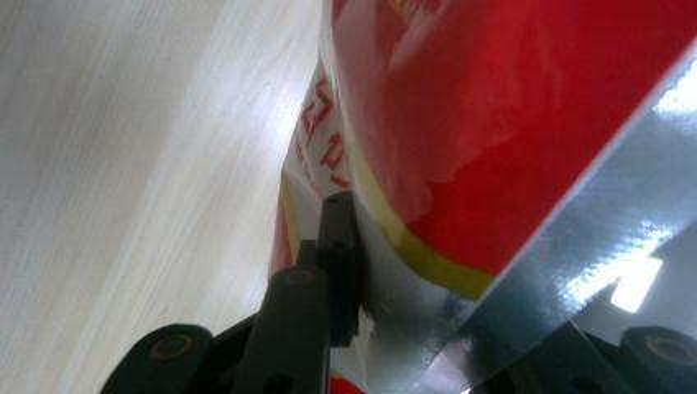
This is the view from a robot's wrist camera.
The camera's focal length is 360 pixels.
Between the point at (170, 227) and the point at (51, 18), which is at greater depth?
Answer:
point at (170, 227)
How far does the point at (135, 81) lie from the point of view of this shot in mm?
Answer:
166
Please report the distance between the lens and the point at (234, 268). Give it in mm.
Answer:
264
What is the direct line distance between the point at (234, 268) and the point at (55, 316) in mm?
Answer:
104
